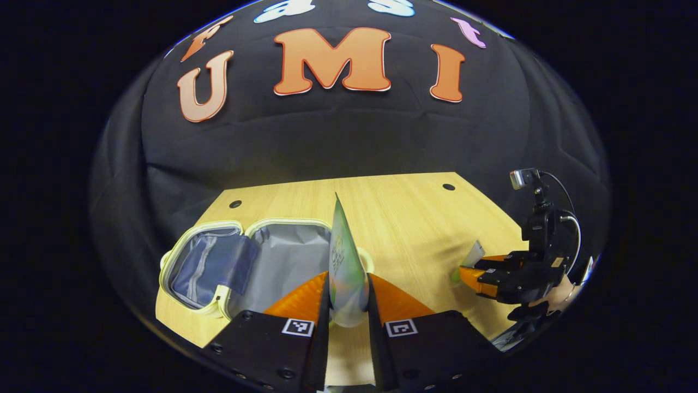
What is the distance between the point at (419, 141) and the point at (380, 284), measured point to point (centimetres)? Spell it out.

sixty-eight centimetres

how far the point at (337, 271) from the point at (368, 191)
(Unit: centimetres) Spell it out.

fifty-six centimetres

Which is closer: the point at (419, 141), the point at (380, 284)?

the point at (380, 284)

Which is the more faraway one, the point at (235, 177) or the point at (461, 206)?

the point at (235, 177)

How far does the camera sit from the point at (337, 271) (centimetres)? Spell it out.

eleven centimetres

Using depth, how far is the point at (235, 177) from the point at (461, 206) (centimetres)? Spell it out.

ninety-three centimetres

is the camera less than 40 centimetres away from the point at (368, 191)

no

